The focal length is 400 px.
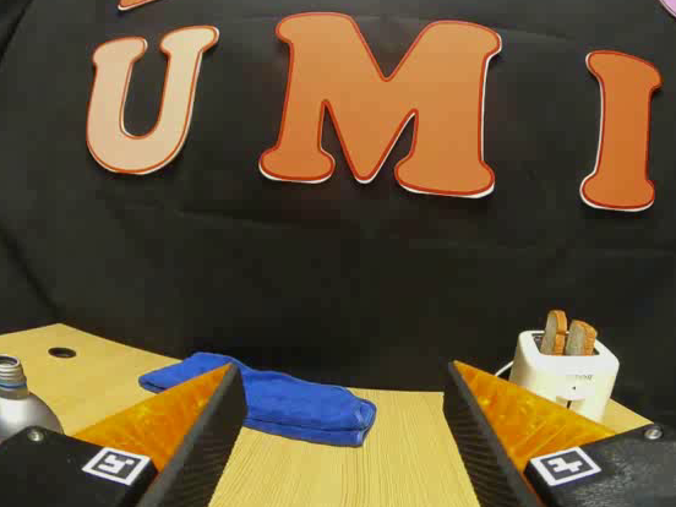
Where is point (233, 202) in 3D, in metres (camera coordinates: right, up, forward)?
(-0.171, 0.091, 0.617)

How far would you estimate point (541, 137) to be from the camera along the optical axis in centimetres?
51.0

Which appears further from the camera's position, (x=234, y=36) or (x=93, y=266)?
(x=93, y=266)

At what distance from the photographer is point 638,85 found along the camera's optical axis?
0.449 m

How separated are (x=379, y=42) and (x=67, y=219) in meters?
0.712

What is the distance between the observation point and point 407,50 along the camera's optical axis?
0.529 meters

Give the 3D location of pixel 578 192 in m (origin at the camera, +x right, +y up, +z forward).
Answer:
(0.371, 0.093, 0.514)

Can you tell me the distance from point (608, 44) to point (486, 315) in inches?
22.14

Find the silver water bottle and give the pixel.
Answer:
[15, 403]

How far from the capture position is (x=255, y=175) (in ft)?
1.982

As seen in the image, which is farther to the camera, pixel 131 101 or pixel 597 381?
pixel 131 101

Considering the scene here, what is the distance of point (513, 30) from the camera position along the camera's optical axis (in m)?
0.487

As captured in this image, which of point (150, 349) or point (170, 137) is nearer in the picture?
point (170, 137)

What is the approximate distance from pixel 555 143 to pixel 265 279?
20.57 inches

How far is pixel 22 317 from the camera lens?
656mm

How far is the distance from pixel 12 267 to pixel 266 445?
2.336 feet

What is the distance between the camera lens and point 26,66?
652 millimetres

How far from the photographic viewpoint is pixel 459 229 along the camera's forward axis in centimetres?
56.7
